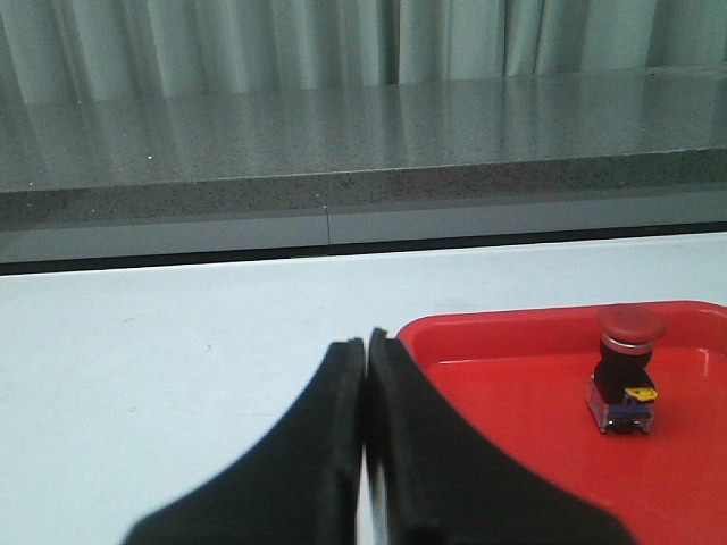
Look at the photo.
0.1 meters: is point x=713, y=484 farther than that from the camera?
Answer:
Yes.
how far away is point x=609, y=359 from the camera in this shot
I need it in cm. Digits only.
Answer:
34.3
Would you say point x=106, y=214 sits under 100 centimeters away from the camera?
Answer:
Yes.
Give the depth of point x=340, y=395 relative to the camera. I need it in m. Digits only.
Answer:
0.087
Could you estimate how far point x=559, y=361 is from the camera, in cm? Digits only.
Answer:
42.4
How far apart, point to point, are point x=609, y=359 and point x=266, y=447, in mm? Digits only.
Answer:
318
